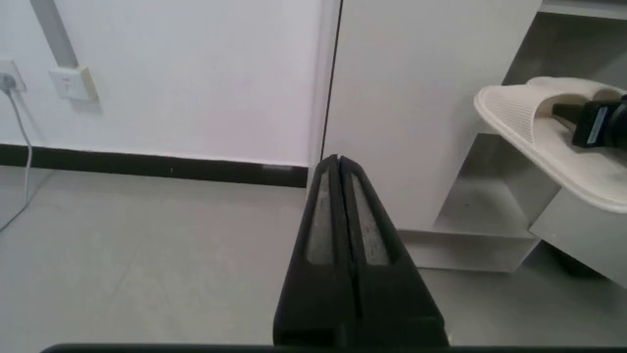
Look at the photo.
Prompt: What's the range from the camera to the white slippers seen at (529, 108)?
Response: Around 33.9 cm.

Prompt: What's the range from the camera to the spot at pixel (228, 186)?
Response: Around 80.9 cm.

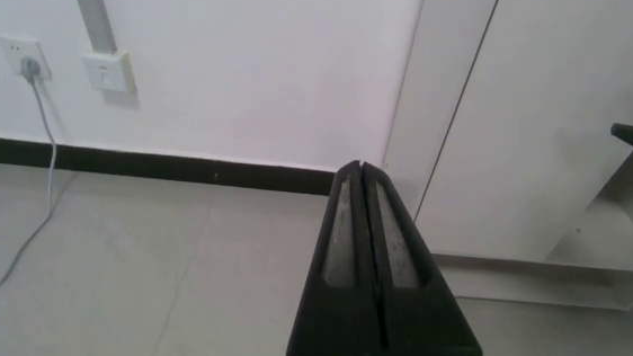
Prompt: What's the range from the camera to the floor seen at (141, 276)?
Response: Around 63.7 cm.

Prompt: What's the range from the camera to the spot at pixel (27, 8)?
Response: Around 60.7 cm.

